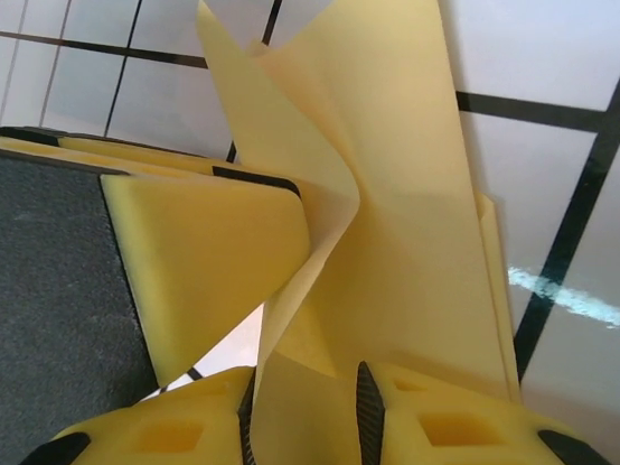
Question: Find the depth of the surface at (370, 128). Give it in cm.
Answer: 10.5

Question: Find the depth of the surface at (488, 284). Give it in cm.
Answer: 8.7

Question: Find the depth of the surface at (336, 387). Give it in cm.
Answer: 10.7

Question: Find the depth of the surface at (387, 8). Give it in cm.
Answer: 10.4

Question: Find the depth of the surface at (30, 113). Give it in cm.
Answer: 29.1

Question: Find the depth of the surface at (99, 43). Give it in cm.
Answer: 22.7

